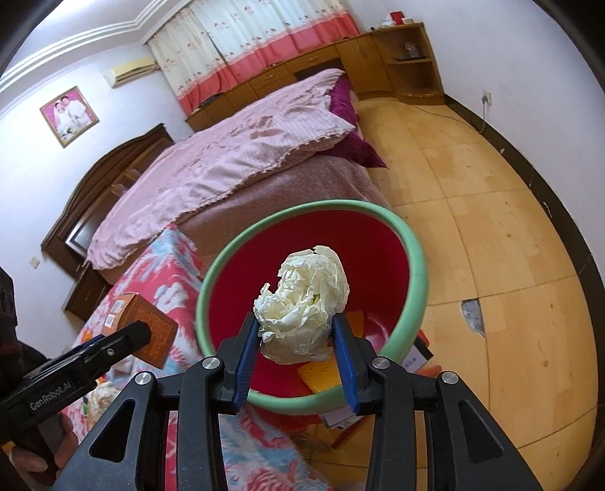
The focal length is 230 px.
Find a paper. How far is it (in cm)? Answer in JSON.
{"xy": [295, 316], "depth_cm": 10.9}
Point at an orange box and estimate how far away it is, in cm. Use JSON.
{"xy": [129, 307], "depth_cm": 13.6}
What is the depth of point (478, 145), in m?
0.960
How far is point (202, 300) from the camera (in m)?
0.256
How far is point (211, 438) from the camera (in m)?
0.046
